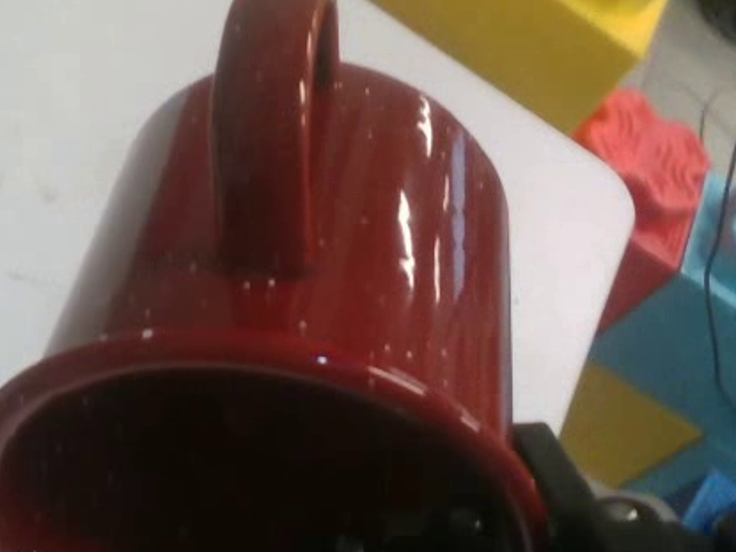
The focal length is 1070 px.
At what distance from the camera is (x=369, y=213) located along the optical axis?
15.9cm

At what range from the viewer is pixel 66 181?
421 millimetres

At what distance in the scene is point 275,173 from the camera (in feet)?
0.449

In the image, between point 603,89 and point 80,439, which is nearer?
point 80,439

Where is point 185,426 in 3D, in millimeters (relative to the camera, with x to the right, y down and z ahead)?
(-36, 30, 212)

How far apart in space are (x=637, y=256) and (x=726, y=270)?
0.080 m

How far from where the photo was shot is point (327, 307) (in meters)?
0.141

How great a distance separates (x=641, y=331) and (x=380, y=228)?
888 mm

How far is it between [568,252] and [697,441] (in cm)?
61.2

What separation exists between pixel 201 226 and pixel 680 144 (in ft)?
2.974

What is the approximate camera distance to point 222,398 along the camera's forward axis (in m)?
0.215

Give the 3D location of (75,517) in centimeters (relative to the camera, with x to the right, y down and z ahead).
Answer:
(-5.2, 4.3, 18.7)

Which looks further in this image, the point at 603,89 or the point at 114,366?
the point at 603,89

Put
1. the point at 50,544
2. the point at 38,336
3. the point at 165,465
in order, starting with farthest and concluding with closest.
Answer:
the point at 38,336, the point at 165,465, the point at 50,544

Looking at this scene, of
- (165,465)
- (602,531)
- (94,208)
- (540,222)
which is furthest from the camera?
(540,222)

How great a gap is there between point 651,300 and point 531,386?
0.543m

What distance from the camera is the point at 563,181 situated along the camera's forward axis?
21.81 inches

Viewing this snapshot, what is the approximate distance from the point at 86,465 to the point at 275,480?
1.61 inches

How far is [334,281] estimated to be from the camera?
145 mm

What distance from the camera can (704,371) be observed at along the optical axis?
3.312 feet

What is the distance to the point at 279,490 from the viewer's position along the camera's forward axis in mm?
215

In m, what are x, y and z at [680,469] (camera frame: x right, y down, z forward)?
(0.314, 0.196, 1.103)

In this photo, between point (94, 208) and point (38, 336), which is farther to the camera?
point (94, 208)
